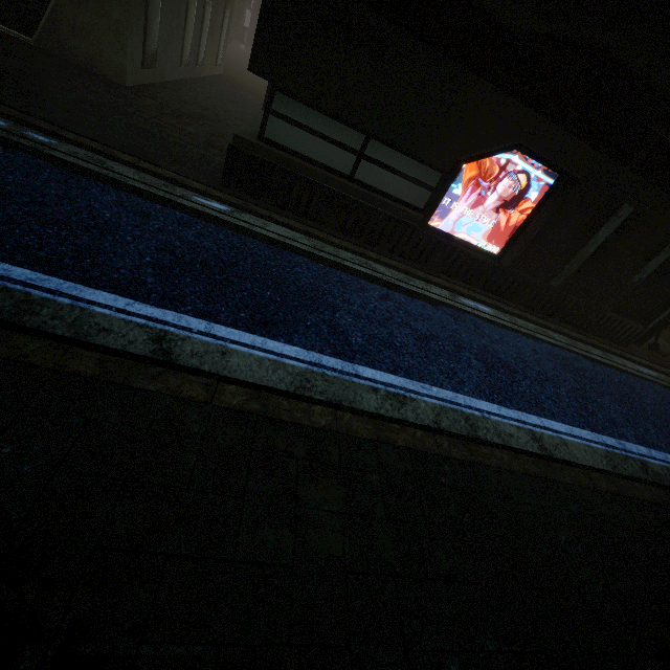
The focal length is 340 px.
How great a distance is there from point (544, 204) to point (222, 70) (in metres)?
19.4

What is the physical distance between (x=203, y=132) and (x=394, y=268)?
643 cm

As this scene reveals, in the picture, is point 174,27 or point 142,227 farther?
point 174,27

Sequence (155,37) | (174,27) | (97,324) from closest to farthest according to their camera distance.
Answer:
(97,324) → (155,37) → (174,27)

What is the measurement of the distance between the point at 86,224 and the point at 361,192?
193 inches

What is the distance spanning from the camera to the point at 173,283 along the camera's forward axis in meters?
4.07

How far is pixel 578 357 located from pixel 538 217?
11.3 ft

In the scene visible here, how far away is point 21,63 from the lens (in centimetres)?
731

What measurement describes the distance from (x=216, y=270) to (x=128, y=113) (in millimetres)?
6056

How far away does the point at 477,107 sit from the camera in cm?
616

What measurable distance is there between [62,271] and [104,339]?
1.05 meters

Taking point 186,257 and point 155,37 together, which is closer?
point 186,257

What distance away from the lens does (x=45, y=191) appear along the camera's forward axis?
440 centimetres

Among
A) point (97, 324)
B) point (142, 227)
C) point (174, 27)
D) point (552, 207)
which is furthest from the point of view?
point (174, 27)

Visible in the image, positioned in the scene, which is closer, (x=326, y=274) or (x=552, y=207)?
(x=326, y=274)

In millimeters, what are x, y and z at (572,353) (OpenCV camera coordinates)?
(5674, 438, 8016)

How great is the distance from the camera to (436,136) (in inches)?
253

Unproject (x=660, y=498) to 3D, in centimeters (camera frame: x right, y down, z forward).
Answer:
(472, 238, 486)

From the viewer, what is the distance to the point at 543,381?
6.23 meters

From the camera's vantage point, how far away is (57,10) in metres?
8.26

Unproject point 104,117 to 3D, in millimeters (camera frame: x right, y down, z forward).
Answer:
(-4775, -4493, 6930)

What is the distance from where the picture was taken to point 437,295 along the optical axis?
724 centimetres

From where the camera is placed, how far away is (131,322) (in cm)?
337
